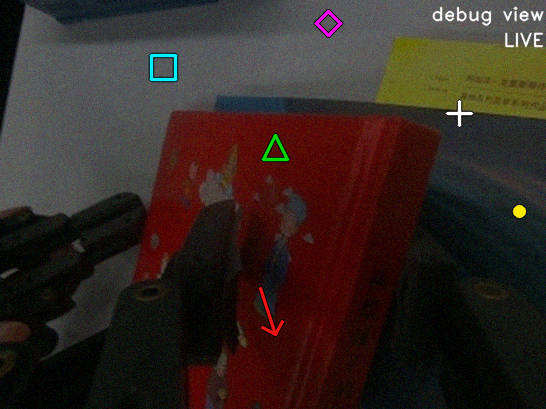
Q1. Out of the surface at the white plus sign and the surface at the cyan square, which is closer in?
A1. the surface at the white plus sign

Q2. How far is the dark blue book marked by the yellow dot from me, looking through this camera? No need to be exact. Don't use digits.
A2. four inches

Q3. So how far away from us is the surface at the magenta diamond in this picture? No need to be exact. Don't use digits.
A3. seven inches

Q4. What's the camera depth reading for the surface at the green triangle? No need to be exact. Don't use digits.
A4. four inches

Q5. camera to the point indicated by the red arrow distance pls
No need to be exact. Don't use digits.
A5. three inches

